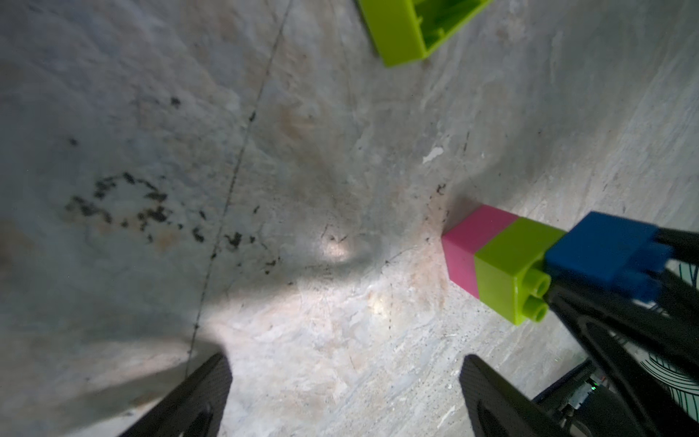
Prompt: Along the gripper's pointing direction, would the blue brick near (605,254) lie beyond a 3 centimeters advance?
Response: No.

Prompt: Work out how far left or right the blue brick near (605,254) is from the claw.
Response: Looks like 0.102 meters to the right.

